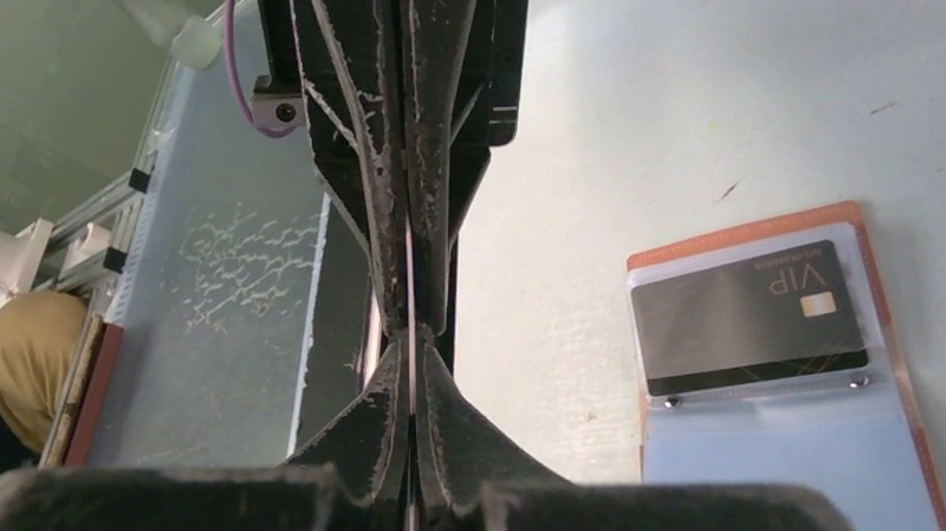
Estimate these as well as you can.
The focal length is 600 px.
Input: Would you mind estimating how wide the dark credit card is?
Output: 0.052 meters
